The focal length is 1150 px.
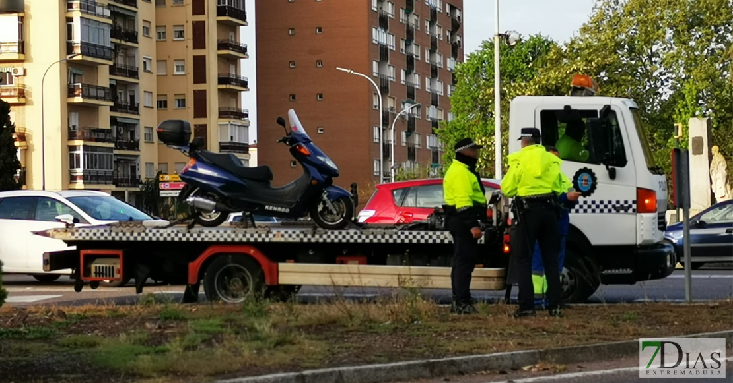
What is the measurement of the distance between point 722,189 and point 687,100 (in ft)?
30.7

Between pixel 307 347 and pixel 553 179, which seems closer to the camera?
pixel 307 347

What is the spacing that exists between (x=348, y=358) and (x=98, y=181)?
6515 centimetres

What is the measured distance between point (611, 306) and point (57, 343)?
20.1 ft

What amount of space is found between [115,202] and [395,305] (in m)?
9.40

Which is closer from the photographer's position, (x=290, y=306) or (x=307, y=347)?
(x=307, y=347)

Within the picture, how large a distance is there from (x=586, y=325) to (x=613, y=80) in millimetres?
59509

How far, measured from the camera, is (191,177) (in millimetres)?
14461

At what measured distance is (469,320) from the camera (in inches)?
455

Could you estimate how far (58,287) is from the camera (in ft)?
64.1

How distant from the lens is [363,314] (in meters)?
11.6

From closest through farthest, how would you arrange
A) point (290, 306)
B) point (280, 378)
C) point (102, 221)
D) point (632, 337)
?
point (280, 378), point (632, 337), point (290, 306), point (102, 221)

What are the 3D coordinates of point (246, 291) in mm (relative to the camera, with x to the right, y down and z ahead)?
(-1472, 1233, 14156)

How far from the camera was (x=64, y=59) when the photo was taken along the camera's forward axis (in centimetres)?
6072

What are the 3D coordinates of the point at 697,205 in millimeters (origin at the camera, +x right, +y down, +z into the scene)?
(10247, 429, 35656)

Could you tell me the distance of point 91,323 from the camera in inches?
470

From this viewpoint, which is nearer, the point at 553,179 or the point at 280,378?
the point at 280,378

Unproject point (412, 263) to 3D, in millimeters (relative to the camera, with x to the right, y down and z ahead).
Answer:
(547, 858, 13742)

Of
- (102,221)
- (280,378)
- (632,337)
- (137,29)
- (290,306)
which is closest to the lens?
(280,378)

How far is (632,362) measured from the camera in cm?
959

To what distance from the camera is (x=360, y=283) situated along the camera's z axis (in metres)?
13.7

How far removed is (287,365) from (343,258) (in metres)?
5.13

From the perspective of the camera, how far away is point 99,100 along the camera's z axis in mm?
71438
